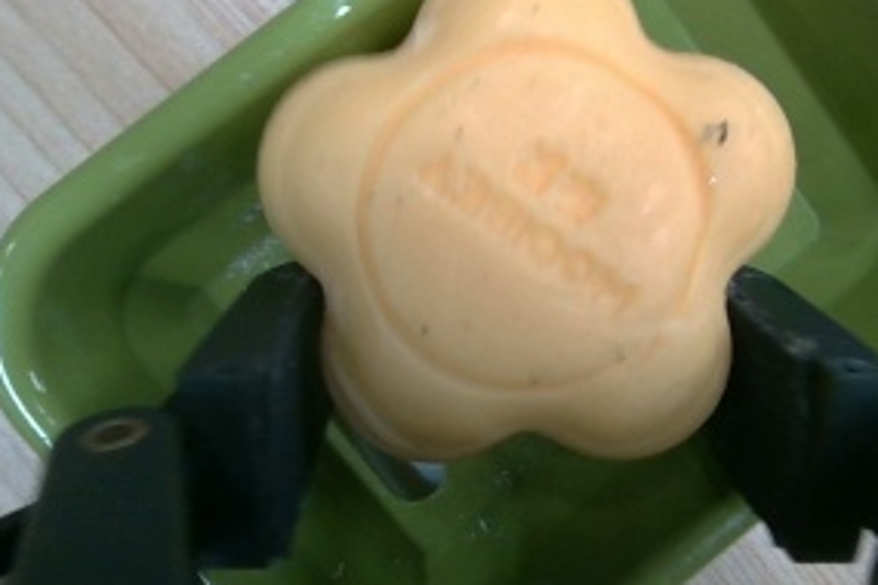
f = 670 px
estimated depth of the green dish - 10.7 centimetres
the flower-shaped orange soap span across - 5.7 centimetres
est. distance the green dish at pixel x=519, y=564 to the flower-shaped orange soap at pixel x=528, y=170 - 6.8 centimetres
